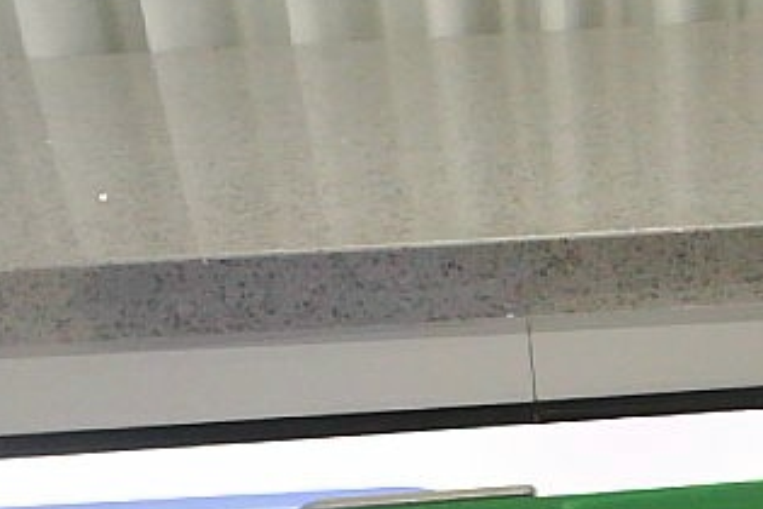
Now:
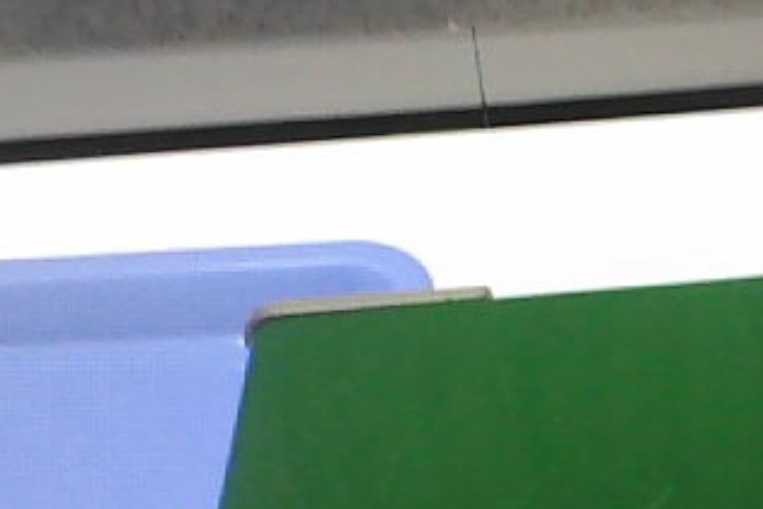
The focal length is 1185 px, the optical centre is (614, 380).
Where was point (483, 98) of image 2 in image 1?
[534, 392]
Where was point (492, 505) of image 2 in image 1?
out of view
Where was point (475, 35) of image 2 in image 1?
[531, 328]
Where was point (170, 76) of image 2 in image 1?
[244, 362]
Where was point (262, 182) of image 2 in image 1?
[318, 459]
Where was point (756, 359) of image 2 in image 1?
out of view
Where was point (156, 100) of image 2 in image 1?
[227, 386]
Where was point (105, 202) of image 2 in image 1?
[164, 476]
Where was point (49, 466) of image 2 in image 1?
out of view
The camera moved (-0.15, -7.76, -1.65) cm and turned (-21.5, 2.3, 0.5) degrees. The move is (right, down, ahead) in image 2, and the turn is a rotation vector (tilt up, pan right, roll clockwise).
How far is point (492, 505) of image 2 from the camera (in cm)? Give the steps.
Match in image 1: out of view, so can't triangulate
Depth by eye ≈ 32.9 cm
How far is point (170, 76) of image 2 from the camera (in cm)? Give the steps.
Match in image 1: (244, 362)
Lens distortion: small
With the camera's turn undone = (244, 362) rotated by (21.5, -2.3, -0.5) degrees = (156, -108)
Shift in y = -108 - 76 = -184 px
Pixels from centre = -108 - 380 = -488 px
Depth = (focal length × move down - pixels from centre × move ahead) / shift = (1185 × (-7.76) - (-488) × (-1.65)) / (-184) = (-9195.6 - 805.2) / (-184) = -10000.8 / (-184) = 54.4 cm
